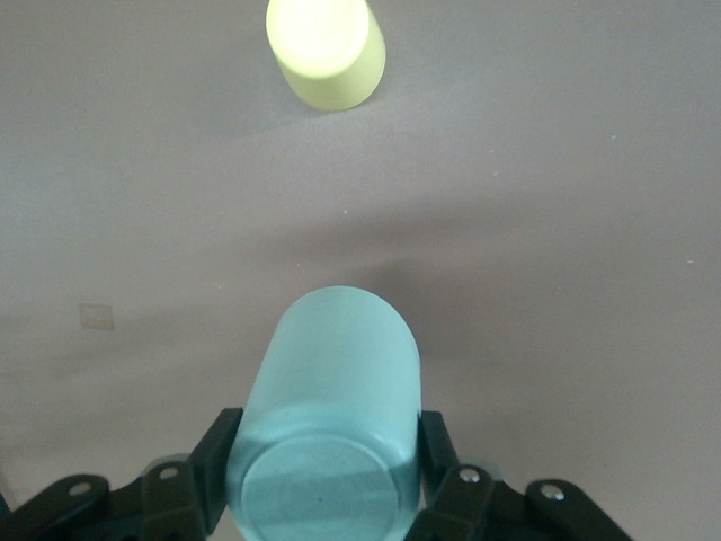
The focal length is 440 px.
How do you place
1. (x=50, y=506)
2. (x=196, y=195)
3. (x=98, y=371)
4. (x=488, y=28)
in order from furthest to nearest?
(x=98, y=371) → (x=196, y=195) → (x=488, y=28) → (x=50, y=506)

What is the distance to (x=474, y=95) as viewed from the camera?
316 millimetres

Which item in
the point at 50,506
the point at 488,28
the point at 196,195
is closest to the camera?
the point at 50,506

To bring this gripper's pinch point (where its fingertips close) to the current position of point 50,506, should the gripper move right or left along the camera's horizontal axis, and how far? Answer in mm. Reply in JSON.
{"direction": "left", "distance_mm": 61}

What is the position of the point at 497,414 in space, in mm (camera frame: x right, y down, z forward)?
(117, 124, 380)

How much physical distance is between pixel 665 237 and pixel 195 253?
0.372 m

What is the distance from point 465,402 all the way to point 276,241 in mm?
213

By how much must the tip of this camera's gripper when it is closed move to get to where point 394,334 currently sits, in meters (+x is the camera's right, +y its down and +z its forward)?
(0.023, -0.036, 0.006)

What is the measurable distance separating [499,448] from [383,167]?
0.267 metres

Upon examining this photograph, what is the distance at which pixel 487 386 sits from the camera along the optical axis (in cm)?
37.4

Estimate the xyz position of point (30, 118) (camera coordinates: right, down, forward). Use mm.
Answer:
(-256, -118, 333)

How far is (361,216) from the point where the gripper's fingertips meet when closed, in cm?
20.6

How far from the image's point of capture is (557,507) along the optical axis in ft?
0.323

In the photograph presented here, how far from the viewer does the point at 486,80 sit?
313 mm

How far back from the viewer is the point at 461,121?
0.321 metres

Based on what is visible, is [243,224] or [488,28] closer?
[488,28]

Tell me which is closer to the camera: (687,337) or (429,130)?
(429,130)

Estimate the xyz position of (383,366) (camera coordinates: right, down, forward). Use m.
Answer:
(0.007, 0.031, 0.144)

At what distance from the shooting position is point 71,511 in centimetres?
9.8

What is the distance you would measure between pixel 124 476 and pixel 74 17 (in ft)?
1.290

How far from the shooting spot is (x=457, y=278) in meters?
0.351

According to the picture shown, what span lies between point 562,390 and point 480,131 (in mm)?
228

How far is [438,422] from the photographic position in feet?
0.471

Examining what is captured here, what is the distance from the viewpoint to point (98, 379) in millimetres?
388

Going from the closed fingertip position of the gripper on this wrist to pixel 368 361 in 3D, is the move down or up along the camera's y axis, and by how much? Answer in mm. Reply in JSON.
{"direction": "up", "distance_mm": 31}

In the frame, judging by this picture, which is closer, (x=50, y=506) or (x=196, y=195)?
(x=50, y=506)

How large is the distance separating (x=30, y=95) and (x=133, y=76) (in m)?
0.082
